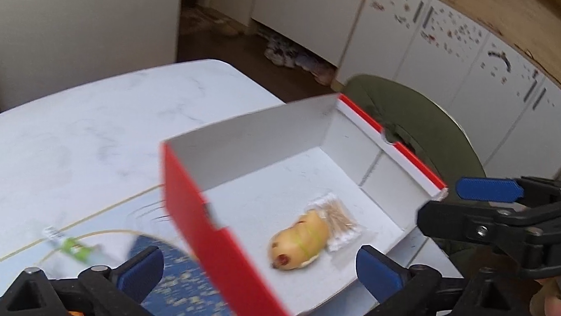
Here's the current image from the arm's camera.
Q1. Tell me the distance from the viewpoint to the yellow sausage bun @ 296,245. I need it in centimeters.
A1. 32.0 cm

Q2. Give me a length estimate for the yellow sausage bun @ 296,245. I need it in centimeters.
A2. 7.5 cm

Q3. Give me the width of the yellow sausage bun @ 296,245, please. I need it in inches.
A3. 1.8 in

